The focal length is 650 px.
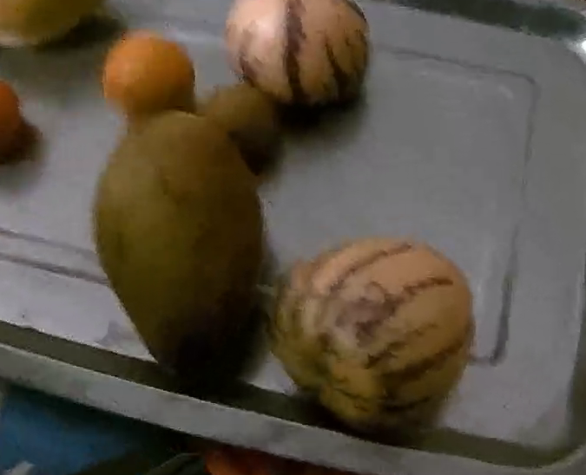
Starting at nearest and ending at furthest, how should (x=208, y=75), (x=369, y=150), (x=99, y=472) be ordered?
(x=99, y=472), (x=369, y=150), (x=208, y=75)

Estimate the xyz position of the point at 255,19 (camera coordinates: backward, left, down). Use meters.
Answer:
(-0.214, 0.015, -0.074)

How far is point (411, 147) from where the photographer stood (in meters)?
0.230

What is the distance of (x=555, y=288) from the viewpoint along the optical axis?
0.202 meters

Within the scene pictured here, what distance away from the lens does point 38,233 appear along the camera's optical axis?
231 mm

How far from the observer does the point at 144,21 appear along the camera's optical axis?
0.885ft

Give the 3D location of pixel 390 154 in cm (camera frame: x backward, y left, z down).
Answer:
(-23.0, -3.4, -3.0)

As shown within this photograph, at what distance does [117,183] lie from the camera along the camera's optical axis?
0.590ft

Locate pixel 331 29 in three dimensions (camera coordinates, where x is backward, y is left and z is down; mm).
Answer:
(-212, -11, -70)

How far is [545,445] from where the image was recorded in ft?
0.576

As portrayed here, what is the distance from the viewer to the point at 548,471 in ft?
0.534

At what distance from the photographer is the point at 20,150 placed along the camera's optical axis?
9.77 inches

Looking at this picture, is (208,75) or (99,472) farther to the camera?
(208,75)

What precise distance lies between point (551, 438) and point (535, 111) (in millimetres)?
124

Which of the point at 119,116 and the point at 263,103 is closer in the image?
the point at 263,103

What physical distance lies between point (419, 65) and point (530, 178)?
0.064 metres

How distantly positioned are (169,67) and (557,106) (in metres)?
0.145

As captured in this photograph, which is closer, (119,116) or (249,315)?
(249,315)

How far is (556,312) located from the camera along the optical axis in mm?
199

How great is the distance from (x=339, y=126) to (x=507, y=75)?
70 mm

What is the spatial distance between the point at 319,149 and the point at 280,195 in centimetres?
2.3

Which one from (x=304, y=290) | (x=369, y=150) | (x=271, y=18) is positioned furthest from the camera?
(x=369, y=150)

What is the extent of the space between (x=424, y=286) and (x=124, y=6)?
199 millimetres
